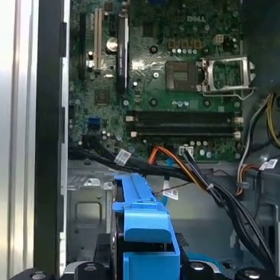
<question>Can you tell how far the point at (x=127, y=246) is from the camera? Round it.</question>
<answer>~12 centimetres</answer>
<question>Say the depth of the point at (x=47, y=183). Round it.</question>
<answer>~25 centimetres</answer>
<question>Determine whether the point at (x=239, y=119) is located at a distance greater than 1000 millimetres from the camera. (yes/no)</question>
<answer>no</answer>
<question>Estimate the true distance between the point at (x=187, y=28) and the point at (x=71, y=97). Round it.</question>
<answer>~19 centimetres</answer>
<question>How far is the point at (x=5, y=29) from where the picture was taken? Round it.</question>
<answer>~42 centimetres</answer>
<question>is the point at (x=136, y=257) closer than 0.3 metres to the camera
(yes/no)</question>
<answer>yes</answer>
